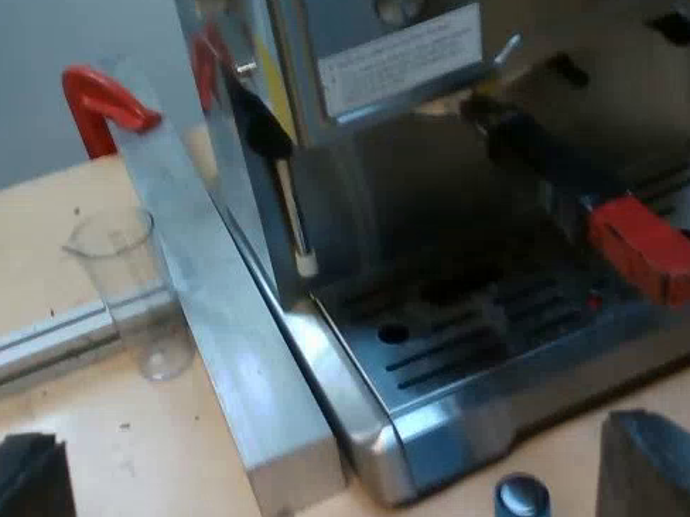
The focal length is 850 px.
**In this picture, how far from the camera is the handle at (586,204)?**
Estimated at 34.3 cm.

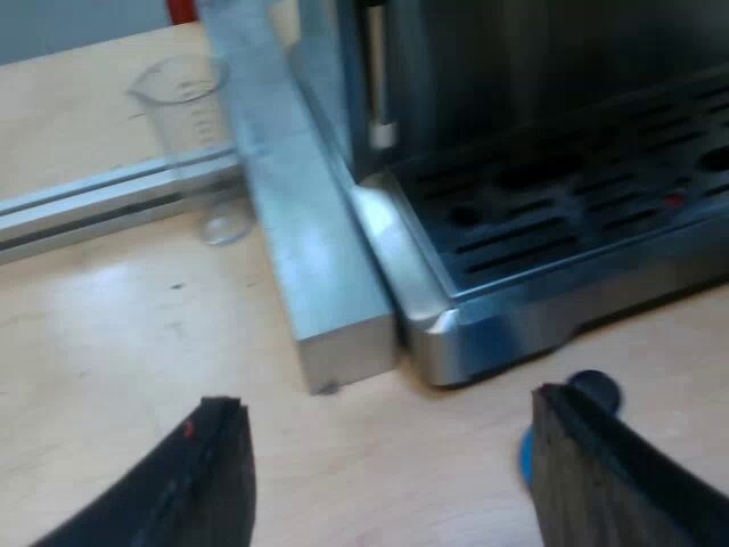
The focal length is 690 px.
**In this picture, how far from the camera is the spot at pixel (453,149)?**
Estimated at 42.7 cm.

